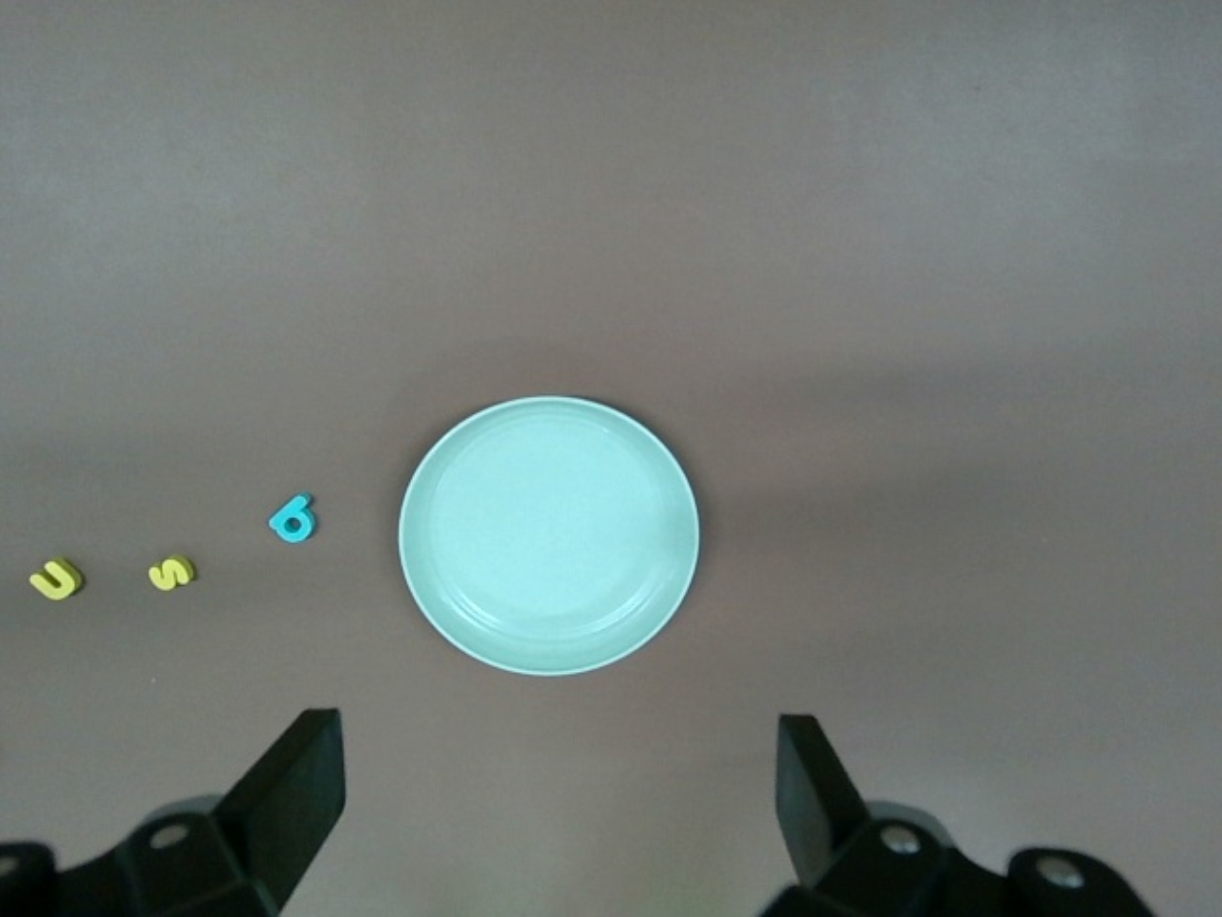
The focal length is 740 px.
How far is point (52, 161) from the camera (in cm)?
43.2
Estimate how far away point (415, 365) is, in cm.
47.7
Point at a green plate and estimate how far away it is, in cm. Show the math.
Pixel: (548, 533)
Edge pixels: (398, 535), (699, 535)
Size in pixels = 699 - 398 = 301 px
Real size ~ 20.0 cm
Distance = focal length * real size / size in pixels = 740 * 20.0 / 301 = 49.2 cm
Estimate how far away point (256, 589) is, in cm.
51.2
